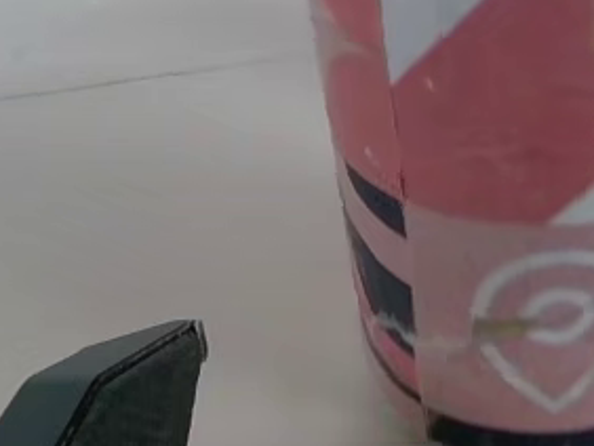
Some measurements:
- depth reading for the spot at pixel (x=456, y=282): 0.115 metres
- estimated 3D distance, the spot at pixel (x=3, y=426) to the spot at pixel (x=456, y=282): 0.063 metres
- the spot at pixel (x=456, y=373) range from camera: 0.127 metres
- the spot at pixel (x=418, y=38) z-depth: 0.098 metres
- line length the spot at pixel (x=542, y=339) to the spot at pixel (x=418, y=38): 0.047 metres
